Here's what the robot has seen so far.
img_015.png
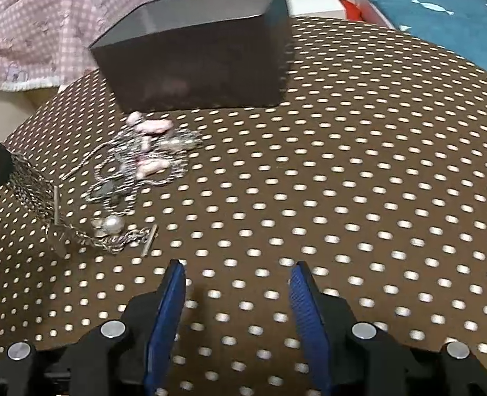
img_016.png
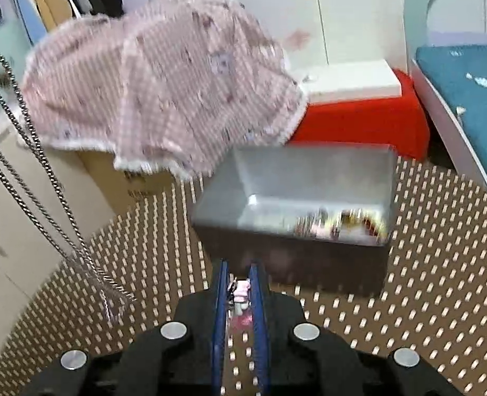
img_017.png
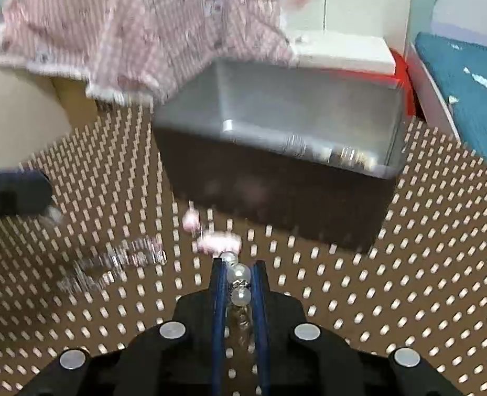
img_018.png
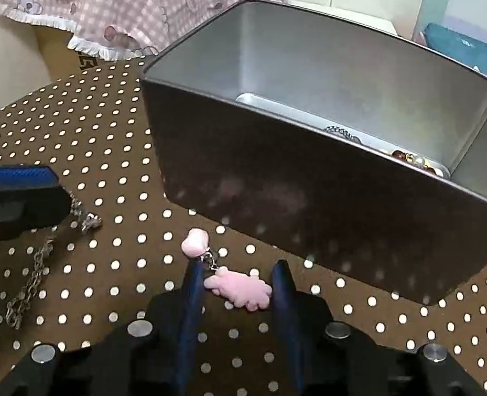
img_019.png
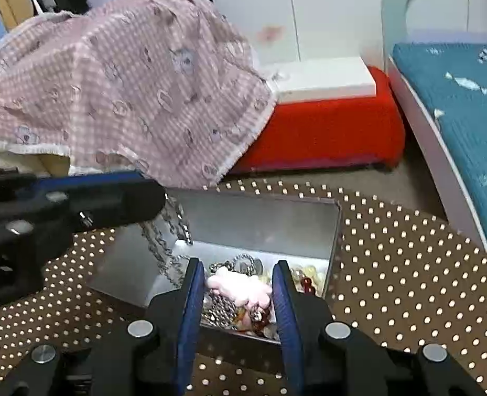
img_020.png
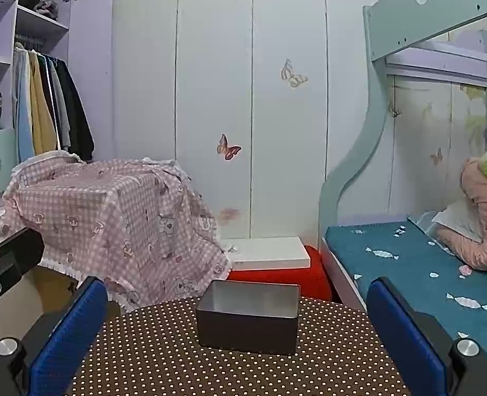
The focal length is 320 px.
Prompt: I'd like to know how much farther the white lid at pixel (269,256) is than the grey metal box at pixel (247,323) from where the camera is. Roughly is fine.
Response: 1.11 metres

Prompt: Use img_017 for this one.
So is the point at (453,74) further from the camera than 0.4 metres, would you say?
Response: Yes

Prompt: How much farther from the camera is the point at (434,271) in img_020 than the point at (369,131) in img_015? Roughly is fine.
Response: 0.98 metres

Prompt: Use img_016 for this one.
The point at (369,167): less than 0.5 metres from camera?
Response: Yes

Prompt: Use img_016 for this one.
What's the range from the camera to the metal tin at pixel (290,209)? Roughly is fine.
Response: 0.31 metres

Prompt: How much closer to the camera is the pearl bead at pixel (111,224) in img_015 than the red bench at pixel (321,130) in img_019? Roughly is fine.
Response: 0.97 metres

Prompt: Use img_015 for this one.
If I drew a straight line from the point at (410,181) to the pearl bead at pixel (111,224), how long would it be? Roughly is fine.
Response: 0.17 metres

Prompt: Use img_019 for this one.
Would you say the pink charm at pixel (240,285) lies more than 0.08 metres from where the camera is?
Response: Yes

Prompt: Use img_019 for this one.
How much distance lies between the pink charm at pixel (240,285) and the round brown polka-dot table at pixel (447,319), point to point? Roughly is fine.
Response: 0.16 metres

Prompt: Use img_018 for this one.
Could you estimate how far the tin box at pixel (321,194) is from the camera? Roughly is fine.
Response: 0.10 metres

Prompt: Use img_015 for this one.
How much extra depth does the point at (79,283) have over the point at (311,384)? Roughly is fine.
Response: 0.05 metres

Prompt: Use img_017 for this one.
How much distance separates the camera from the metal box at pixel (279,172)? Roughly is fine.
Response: 0.17 metres

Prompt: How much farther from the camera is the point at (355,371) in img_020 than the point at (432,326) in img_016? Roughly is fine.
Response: 0.19 metres

